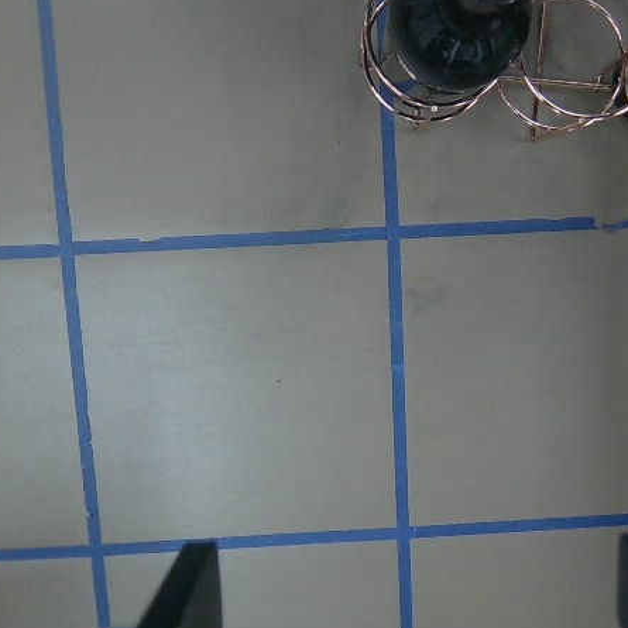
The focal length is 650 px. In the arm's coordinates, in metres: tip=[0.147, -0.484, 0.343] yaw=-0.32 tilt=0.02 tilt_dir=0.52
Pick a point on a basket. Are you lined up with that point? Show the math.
Basket: pixel (560, 57)
Spot straight below the gripper: (375, 352)
Gap right in the picture: about 0.138 m
Gap up in the picture: about 0.219 m
Picture right, in the arm's axes = (cos(yaw), sin(yaw)) = (cos(-0.32), sin(-0.32)) = (0.949, -0.315)
Picture up, in the arm's axes = (-sin(yaw), cos(yaw)) = (0.315, 0.949)
Move = gap right * picture right + gap up * picture up = 0.138 * (0.949, -0.315) + 0.219 * (0.315, 0.949) = (0.200, 0.164) m
Goal = tip + move = (0.147, -0.484) + (0.200, 0.164) = (0.347, -0.320) m
Length of the move = sqrt(0.200^2 + 0.164^2) = 0.259 m
Lined up (within 0.02 m)? 0.259 >= 0.02, so no
